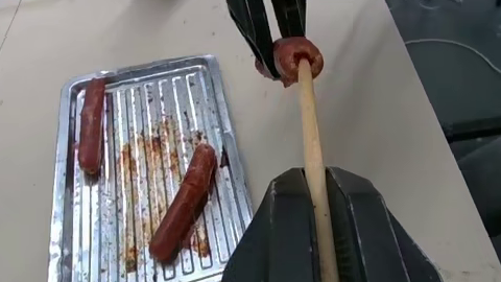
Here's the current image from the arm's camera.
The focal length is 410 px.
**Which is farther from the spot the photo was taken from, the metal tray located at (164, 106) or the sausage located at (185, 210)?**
The metal tray

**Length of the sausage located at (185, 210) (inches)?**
3.4 inches

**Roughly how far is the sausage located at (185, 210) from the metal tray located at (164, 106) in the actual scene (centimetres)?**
11.5 centimetres

